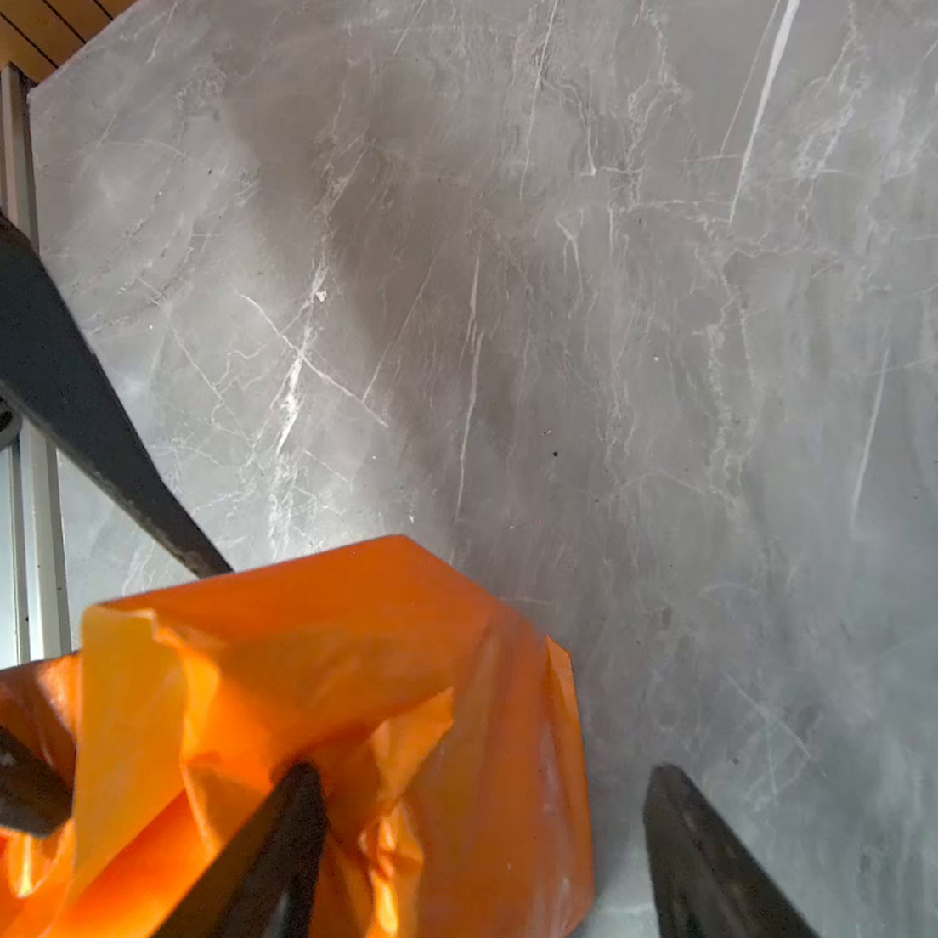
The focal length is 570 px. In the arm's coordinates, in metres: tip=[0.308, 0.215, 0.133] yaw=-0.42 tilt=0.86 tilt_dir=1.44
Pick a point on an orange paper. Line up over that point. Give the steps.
Orange paper: pixel (353, 662)
Going straight down, the gripper lands at: (592, 745)
Offset right in the image ≈ -0.019 m
Offset up in the image ≈ 0.020 m
Image right, in the arm's axes = (cos(yaw), sin(yaw)) = (cos(-0.42), sin(-0.42)) = (0.913, -0.408)
Image up, in the arm's axes = (-sin(yaw), cos(yaw)) = (0.408, 0.913)
Move = offset right × image right + offset up × image up = -0.019 × (0.913, -0.408) + 0.020 × (0.408, 0.913) = (-0.009, 0.026) m
Target = tip + move = (0.308, 0.215) + (-0.009, 0.026) = (0.299, 0.241) m
Distance to move = √((-0.009)² + 0.026²) = 0.028 m
Lined up before moving (within 0.02 m)? 0.028 ≥ 0.02, so no
